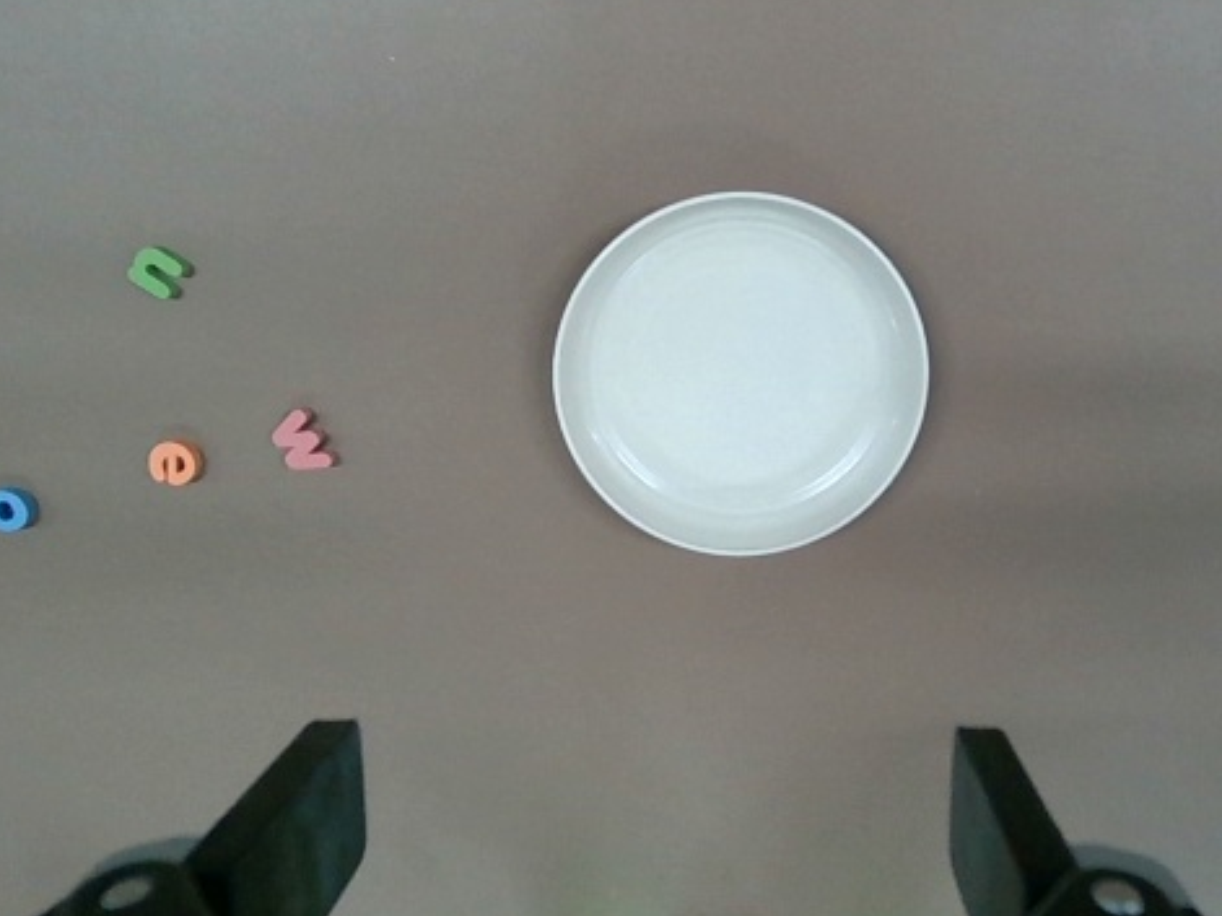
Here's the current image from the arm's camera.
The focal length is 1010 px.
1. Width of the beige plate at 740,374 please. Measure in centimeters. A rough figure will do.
about 20cm
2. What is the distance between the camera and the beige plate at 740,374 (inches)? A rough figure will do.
about 22in
